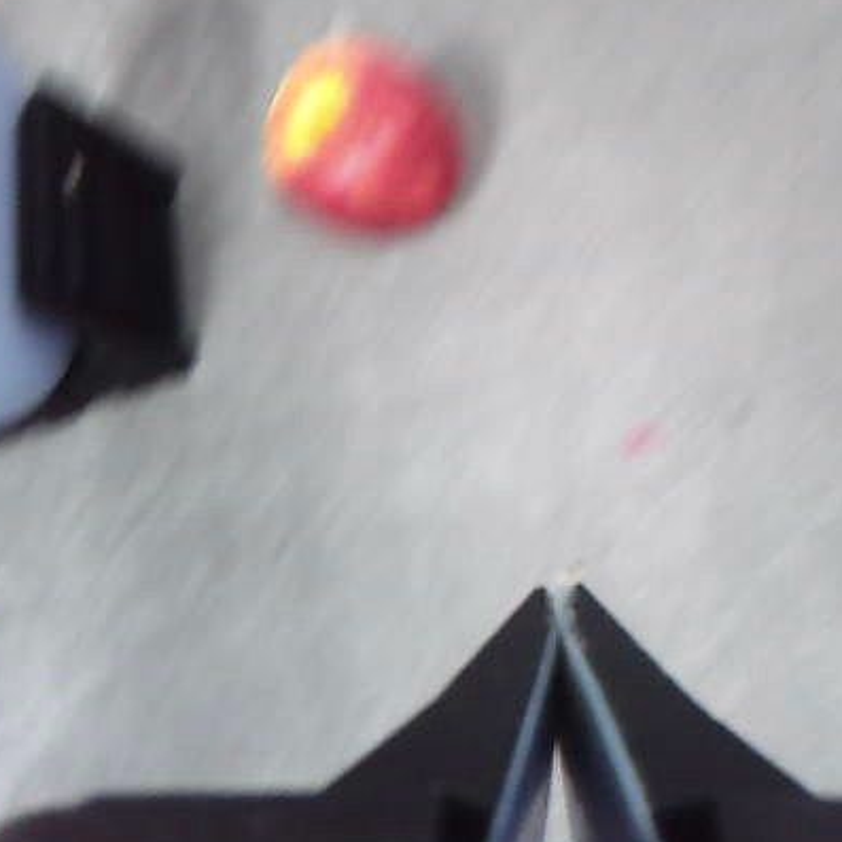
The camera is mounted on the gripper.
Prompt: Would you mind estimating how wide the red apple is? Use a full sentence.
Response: The red apple is roughly 78 mm across.

